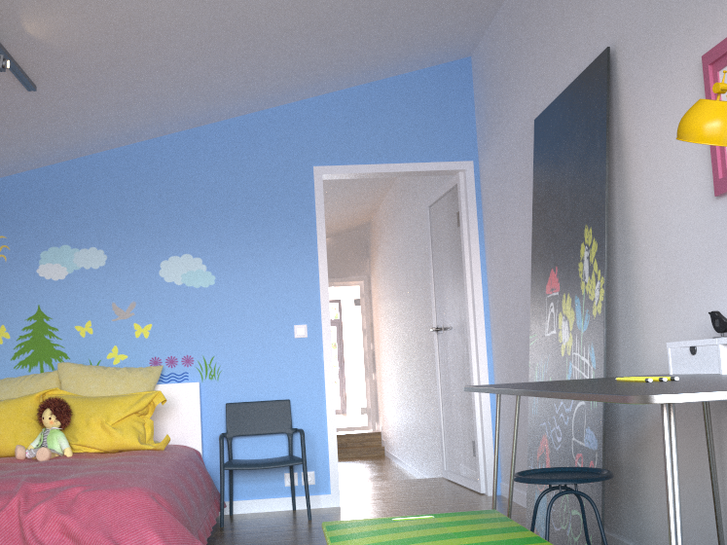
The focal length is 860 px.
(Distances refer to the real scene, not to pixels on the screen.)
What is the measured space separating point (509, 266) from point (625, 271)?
163 centimetres

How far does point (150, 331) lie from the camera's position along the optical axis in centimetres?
527

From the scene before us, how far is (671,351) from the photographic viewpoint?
8.40 ft

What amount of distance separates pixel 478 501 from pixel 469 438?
0.58m

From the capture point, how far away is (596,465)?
127 inches

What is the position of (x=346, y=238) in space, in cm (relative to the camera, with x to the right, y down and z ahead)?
(-23, -47, 1207)

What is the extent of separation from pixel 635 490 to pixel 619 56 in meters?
1.68

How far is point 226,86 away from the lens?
488cm

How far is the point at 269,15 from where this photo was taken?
162 inches

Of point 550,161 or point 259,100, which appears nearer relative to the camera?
point 550,161

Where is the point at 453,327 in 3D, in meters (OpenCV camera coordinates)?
(0.62, 0.38, 5.95)

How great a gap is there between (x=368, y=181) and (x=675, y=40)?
6.04m

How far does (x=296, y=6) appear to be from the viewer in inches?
161

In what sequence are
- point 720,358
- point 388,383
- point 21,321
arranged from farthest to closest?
point 388,383 > point 21,321 > point 720,358

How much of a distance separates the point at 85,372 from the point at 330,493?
1.64 meters

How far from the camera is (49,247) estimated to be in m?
5.26

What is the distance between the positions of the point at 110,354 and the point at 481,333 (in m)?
2.30

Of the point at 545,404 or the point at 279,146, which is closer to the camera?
the point at 545,404

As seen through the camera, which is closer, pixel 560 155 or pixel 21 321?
pixel 560 155

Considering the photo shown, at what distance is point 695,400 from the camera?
1317mm

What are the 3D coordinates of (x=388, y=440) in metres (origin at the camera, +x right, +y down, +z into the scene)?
(0.32, 2.11, 10.77)

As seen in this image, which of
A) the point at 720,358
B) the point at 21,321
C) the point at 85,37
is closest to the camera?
the point at 720,358

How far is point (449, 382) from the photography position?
6104 millimetres
